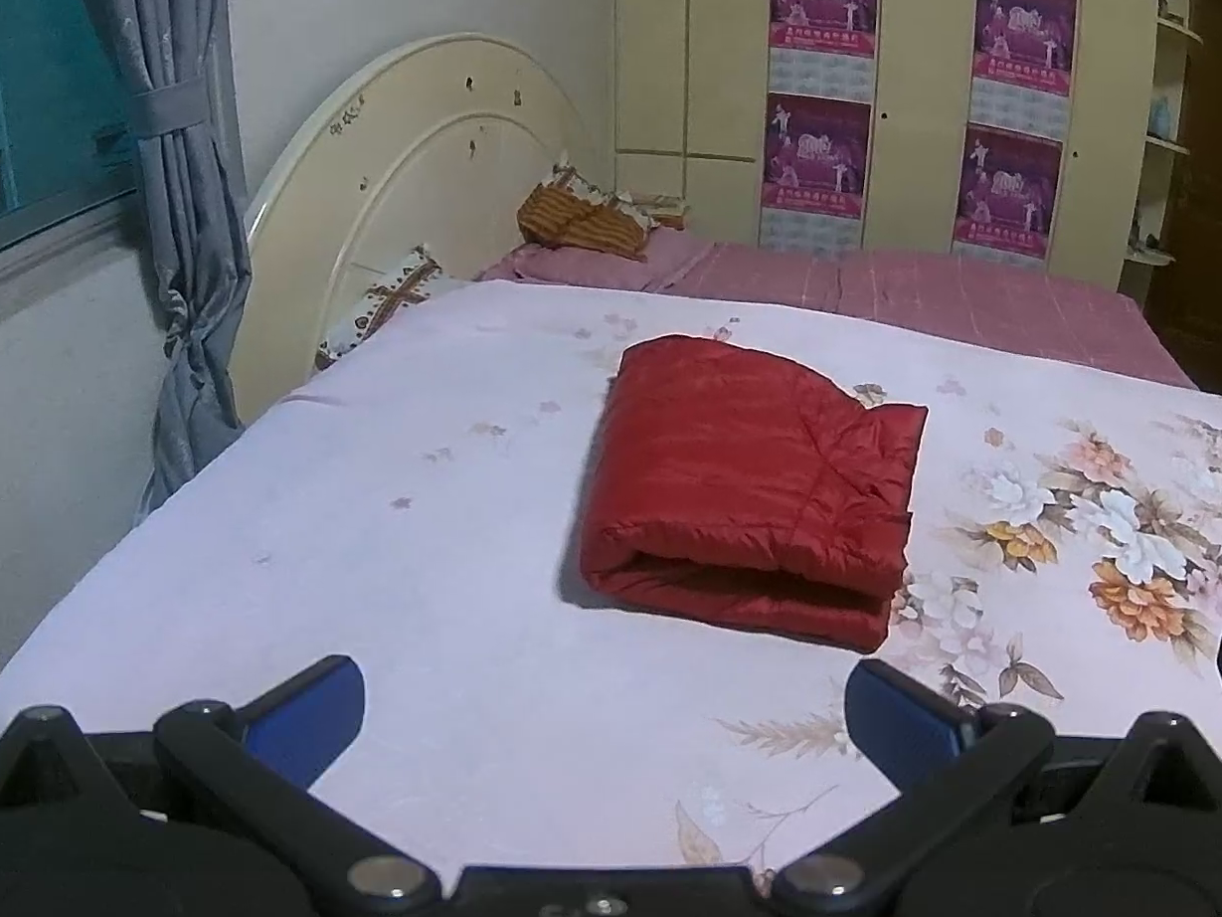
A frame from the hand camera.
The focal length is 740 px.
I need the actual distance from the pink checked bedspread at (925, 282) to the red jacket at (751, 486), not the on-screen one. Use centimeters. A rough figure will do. 169 centimeters
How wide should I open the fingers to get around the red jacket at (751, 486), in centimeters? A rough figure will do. 24 centimeters
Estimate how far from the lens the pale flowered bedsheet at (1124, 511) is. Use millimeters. 585 millimeters
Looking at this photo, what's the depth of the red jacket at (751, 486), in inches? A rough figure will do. 19 inches
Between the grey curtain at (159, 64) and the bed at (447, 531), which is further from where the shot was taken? the grey curtain
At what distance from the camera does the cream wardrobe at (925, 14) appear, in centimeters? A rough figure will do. 203 centimeters
